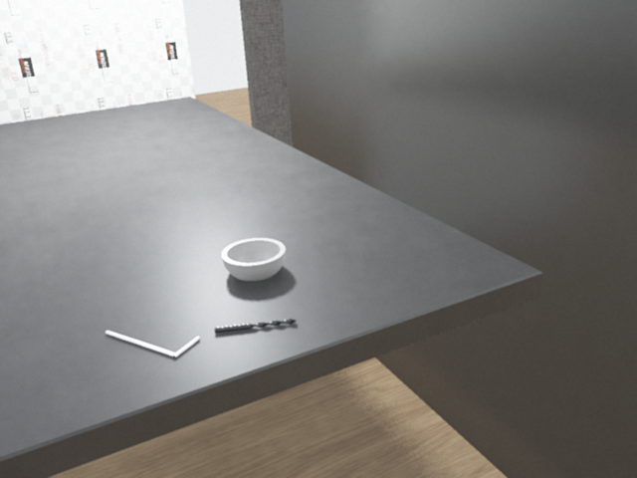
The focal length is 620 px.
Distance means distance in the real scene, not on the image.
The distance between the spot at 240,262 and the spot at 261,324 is 0.130 metres.
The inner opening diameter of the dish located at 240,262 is 0.055 metres.
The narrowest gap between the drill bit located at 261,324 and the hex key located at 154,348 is 0.014 metres.
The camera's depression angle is 24°.
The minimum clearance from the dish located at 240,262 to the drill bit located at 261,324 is 0.079 metres.
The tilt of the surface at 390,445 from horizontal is 0°.
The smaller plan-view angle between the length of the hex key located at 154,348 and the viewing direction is 58°.
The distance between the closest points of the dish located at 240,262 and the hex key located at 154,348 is 0.100 metres.
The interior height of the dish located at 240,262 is 0.019 metres.
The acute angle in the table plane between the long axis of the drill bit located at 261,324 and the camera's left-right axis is 8°.
